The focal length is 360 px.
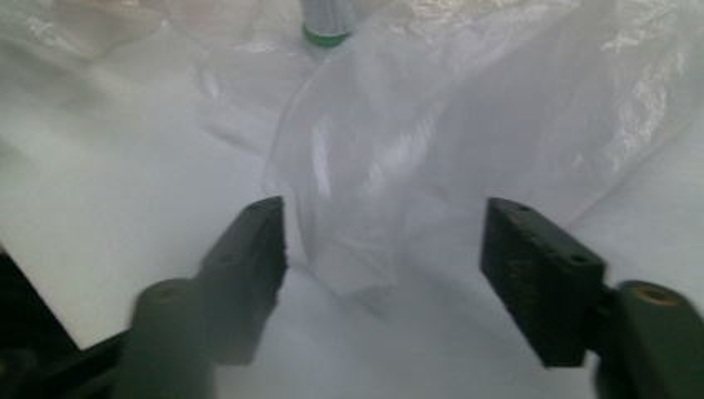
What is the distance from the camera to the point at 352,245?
13.2 cm

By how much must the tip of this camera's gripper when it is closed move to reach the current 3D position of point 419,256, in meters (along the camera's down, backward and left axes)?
(0.016, -0.027, -0.017)

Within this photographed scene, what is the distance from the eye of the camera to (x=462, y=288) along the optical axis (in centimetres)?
13.1

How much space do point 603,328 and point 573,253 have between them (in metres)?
0.01

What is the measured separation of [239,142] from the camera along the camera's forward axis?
0.591ft

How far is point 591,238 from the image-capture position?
0.14m

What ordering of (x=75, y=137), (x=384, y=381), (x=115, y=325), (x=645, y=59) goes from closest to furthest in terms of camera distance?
(x=384, y=381) < (x=115, y=325) < (x=645, y=59) < (x=75, y=137)

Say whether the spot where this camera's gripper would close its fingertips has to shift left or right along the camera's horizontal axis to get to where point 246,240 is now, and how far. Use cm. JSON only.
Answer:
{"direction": "left", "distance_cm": 3.1}

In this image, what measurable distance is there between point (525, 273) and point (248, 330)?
59 mm

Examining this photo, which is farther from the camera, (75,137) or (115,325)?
(75,137)

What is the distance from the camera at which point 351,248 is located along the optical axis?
5.18 inches

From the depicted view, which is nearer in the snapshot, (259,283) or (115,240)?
(259,283)

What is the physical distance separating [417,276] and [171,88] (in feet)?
0.57

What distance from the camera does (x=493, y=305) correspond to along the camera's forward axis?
127 mm

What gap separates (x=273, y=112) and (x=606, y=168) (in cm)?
15.5

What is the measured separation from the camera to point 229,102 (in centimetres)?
19.6

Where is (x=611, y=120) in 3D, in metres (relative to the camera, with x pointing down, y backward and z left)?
(-0.035, -0.159, -0.116)

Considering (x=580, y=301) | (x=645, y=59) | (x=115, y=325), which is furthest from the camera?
(x=645, y=59)

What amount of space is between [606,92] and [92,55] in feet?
0.98

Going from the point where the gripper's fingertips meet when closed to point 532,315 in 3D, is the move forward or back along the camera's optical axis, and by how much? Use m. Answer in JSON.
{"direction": "back", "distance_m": 0.036}

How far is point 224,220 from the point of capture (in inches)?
6.25

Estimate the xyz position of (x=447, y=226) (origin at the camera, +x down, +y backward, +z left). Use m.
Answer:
(0.011, -0.138, -0.037)

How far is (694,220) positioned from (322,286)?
0.462ft

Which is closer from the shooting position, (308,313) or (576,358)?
(576,358)

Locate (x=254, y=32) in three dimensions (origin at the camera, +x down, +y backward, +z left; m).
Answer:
(-0.104, -0.224, 0.060)

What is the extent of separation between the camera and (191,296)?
0.06 meters

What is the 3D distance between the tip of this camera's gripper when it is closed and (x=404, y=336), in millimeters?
45
